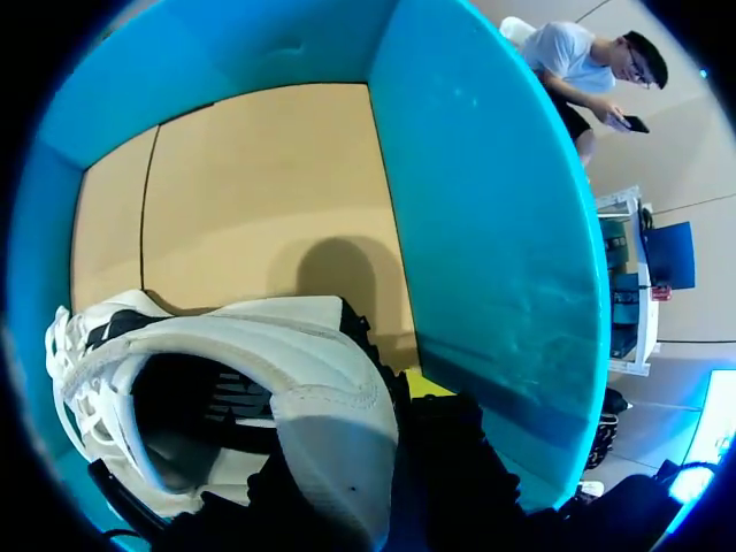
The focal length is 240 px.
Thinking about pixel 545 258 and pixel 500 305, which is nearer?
pixel 545 258

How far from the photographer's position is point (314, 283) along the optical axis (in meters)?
0.16

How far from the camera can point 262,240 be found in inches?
5.80

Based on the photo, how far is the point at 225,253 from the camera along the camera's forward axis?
0.458ft

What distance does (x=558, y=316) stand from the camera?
0.198 feet

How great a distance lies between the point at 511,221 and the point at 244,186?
0.17m

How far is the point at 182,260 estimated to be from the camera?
12.9 cm

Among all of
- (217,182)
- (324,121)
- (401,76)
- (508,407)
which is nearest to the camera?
(508,407)

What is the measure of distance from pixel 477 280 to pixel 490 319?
0.02m

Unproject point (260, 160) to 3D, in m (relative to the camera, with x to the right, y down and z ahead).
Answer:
(-0.093, -0.092, 0.147)

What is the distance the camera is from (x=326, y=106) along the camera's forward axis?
16.2 centimetres

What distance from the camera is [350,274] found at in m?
0.16

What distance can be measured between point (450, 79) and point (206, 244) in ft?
0.58

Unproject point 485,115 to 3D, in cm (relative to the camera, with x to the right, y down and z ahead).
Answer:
(3.8, -6.3, 6.9)

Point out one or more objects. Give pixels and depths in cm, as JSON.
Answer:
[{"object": "box wall", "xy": [483, 207], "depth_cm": 8.6}, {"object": "shoe", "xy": [231, 358], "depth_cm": 6.4}]

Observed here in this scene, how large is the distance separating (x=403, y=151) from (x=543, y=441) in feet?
0.57

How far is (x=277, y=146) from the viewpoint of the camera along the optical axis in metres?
0.15

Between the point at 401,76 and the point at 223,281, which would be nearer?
the point at 401,76
